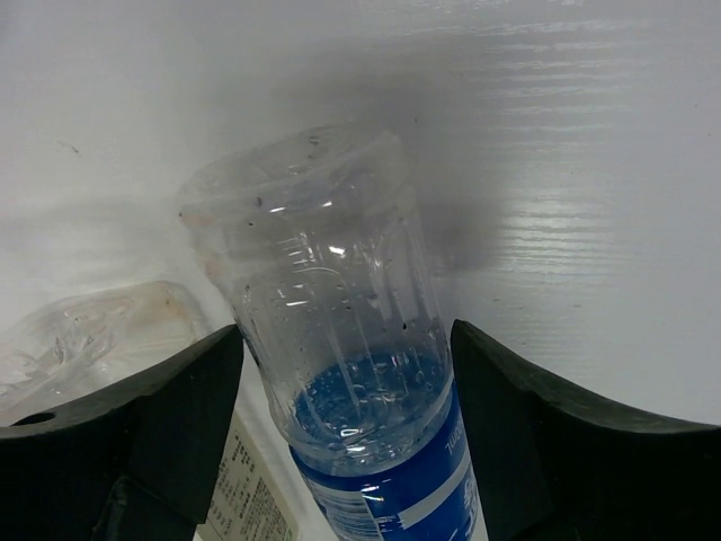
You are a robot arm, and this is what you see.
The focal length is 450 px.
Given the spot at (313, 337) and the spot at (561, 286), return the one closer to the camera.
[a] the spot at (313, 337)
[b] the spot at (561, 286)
[a] the spot at (313, 337)
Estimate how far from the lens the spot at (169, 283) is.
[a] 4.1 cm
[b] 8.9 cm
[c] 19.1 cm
[c] 19.1 cm
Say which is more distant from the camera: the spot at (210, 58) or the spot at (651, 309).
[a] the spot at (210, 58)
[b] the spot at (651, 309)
[b] the spot at (651, 309)
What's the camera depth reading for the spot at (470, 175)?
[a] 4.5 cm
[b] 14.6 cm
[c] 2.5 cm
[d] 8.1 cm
[b] 14.6 cm
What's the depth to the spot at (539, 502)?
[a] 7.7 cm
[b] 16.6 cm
[a] 7.7 cm
